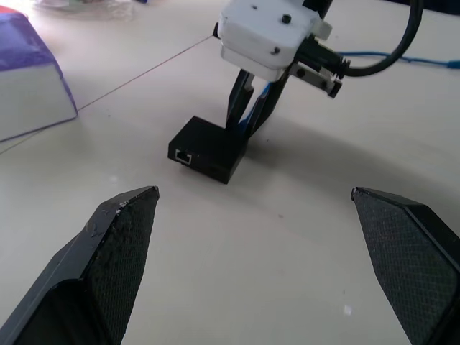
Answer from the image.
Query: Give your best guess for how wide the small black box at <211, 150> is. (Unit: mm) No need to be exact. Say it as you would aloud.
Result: Fifty-four millimetres
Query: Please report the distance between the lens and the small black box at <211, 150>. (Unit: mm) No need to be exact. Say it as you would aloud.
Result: Two hundred eighteen millimetres
